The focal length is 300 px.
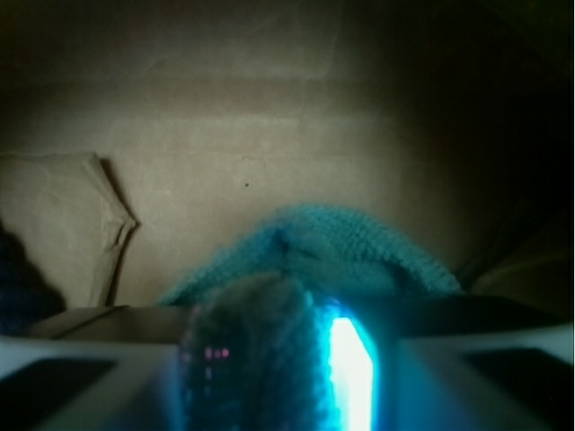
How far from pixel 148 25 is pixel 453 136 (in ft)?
0.31

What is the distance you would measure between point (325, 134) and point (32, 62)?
0.301 feet

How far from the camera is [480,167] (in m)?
0.09

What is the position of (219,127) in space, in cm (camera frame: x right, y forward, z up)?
(-1.6, 8.8, 2.8)

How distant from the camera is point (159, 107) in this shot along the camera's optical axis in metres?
0.09

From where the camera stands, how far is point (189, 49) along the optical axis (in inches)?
3.30

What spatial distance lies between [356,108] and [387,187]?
0.03m

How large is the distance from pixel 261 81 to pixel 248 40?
1.2 cm

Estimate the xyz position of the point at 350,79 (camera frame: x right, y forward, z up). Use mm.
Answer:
(23, 86, 41)

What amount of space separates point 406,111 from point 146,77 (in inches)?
3.07

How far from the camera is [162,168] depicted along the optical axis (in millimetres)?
89

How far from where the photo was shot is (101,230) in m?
0.09

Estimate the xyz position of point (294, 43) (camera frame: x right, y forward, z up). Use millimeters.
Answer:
(6, 84, 51)

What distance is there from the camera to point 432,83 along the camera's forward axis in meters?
0.09

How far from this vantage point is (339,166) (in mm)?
89

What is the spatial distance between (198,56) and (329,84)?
0.129ft

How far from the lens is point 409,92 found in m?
0.09

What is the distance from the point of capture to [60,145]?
0.288 ft
